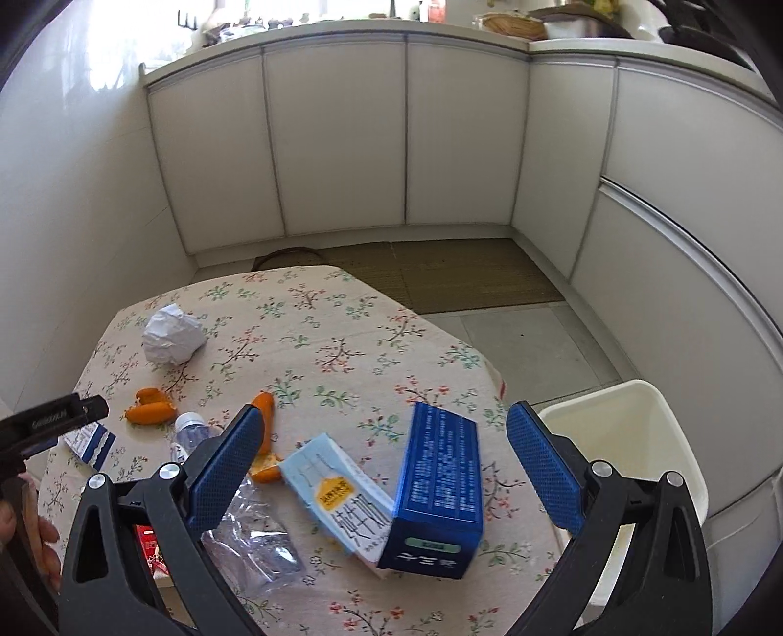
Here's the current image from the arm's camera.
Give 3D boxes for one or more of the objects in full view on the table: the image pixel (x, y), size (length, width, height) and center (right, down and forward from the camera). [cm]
blue box: [436, 529]; [12.5, 5.4, 7.7]; [3.2, 12.1, 18.5] cm

